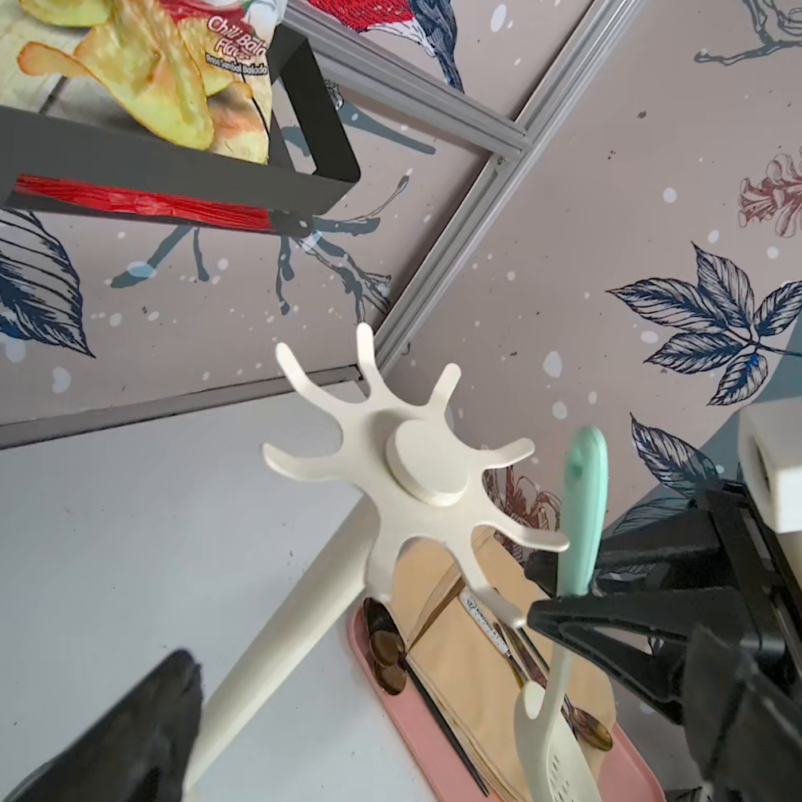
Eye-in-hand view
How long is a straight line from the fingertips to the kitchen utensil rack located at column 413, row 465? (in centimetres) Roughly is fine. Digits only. 7
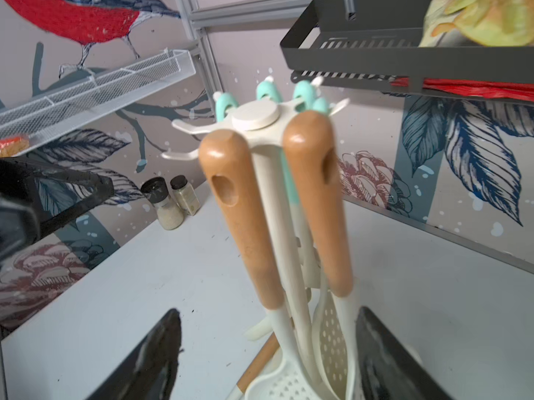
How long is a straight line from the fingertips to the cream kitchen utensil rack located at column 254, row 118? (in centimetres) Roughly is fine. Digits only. 9
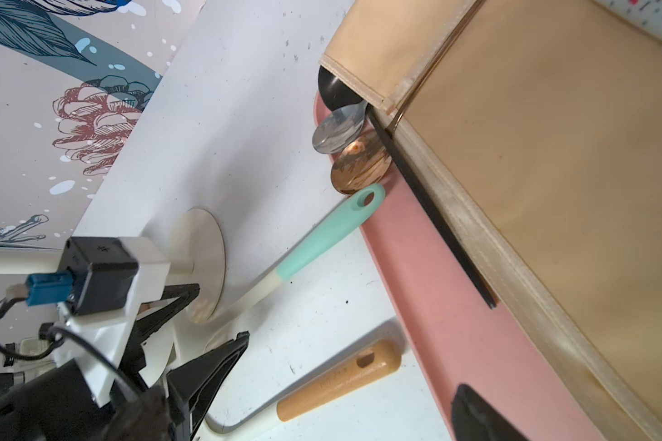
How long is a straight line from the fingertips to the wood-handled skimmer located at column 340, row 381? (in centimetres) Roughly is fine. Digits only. 14
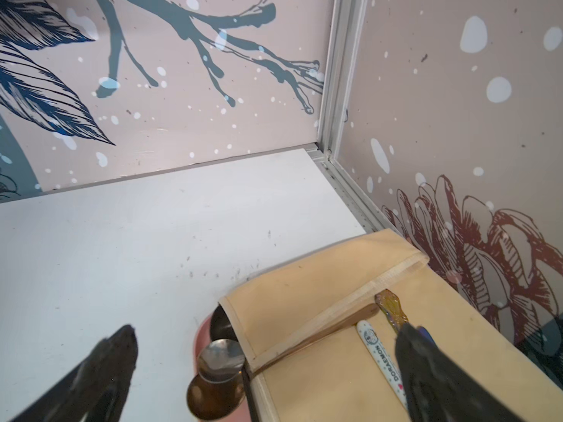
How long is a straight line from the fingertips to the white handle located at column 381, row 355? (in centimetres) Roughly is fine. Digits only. 22
